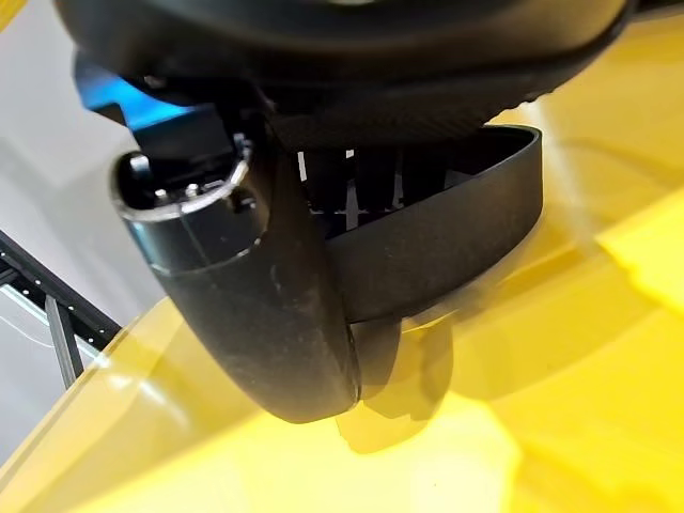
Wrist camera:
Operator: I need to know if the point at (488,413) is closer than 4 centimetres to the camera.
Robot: No
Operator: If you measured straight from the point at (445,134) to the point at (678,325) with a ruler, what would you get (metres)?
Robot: Just about 0.086 metres.
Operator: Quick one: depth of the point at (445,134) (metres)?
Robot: That's 0.069 metres.
